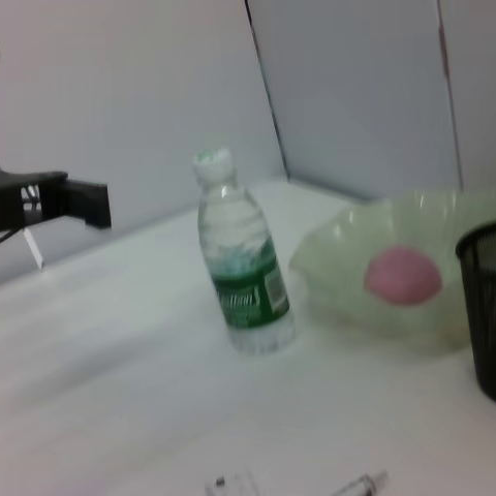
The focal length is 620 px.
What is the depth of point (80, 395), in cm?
55.6
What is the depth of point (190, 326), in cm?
62.0
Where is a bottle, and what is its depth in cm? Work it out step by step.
Location: (243, 269)
Edges: (207, 153), (272, 352)
Span in pixels = √((272 − 207)² + (352 − 153)²) = 209 px
Real span ≈ 17.8 cm
Distance = focal length × real span ÷ span in pixels = 620 × 17.8 ÷ 209 = 52.8 cm
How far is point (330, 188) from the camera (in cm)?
89.8
